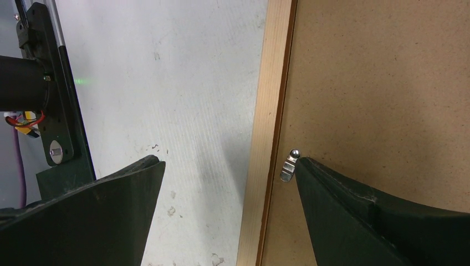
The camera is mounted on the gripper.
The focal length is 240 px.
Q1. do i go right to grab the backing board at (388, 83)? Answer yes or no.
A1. Yes

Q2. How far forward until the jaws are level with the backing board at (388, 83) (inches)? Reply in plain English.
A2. Looking down the gripper's axis, the fingertips are behind the backing board at (388, 83) by 0.7 inches.

